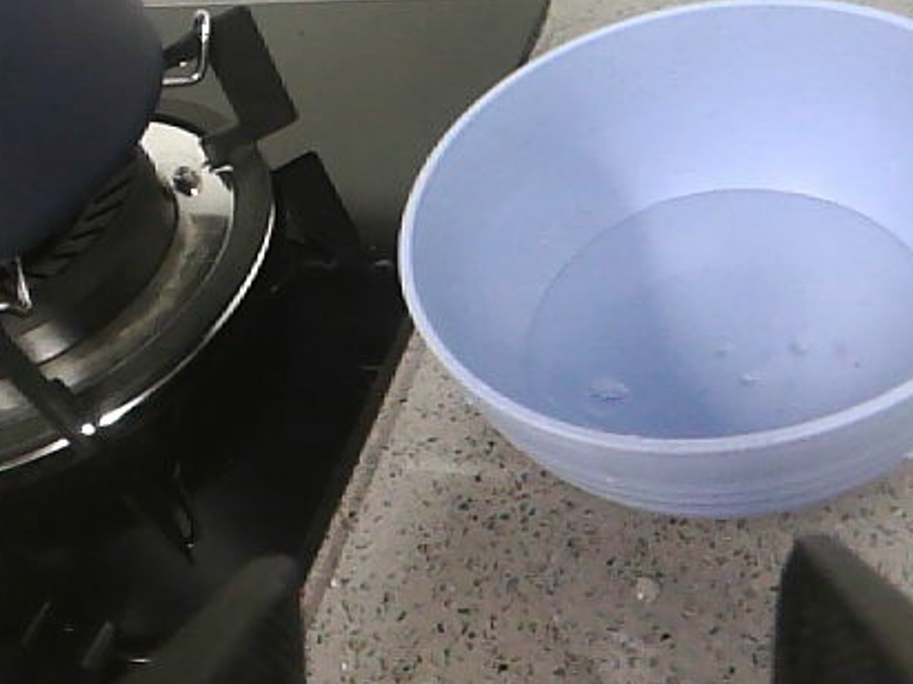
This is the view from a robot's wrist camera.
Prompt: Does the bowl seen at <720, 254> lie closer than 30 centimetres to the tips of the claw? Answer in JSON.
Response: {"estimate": true}

